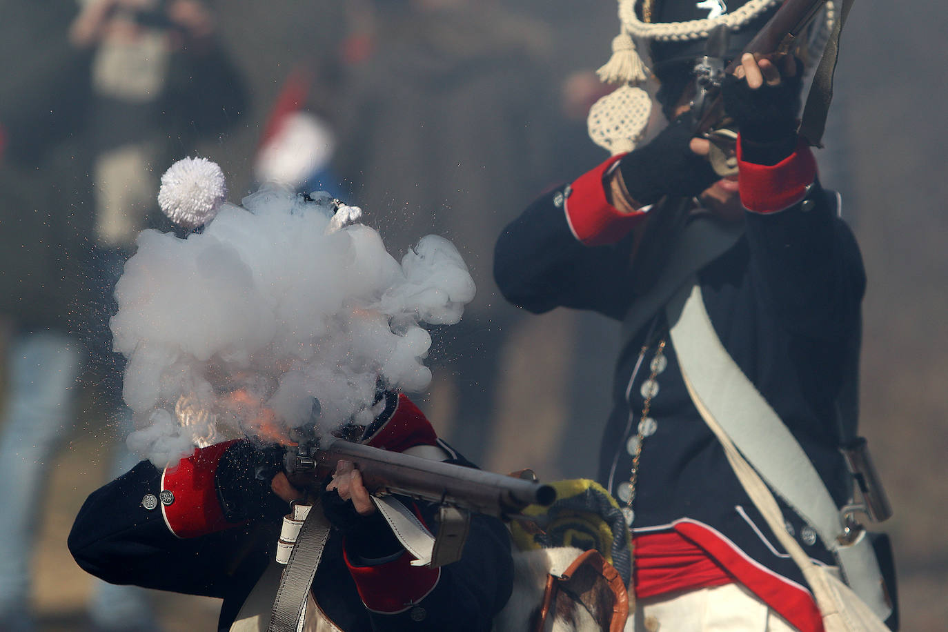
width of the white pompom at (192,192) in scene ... 0.09 m
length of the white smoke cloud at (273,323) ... 0.44 m
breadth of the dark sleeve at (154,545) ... 0.16 m
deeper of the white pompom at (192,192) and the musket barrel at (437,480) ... the white pompom
